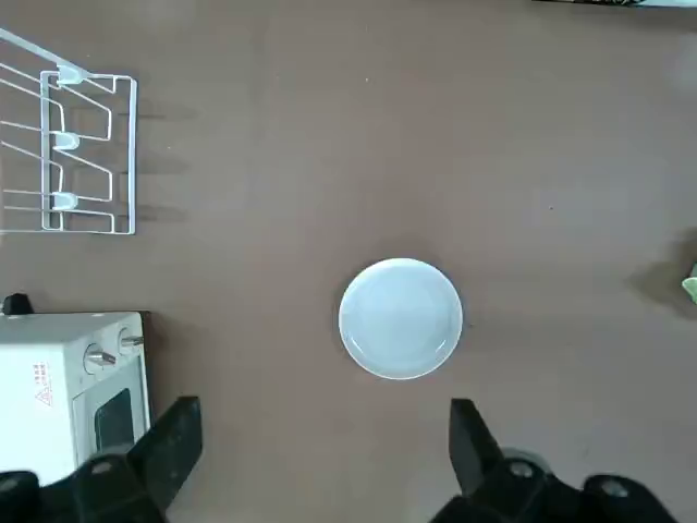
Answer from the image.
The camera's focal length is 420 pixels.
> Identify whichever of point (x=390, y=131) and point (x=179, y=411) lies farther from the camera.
Point (x=390, y=131).
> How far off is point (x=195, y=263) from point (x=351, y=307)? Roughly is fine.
Straight line: 25 cm.
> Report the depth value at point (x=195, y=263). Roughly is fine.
Somewhere near 65 cm.
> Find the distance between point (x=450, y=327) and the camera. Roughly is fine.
About 64 cm from the camera.
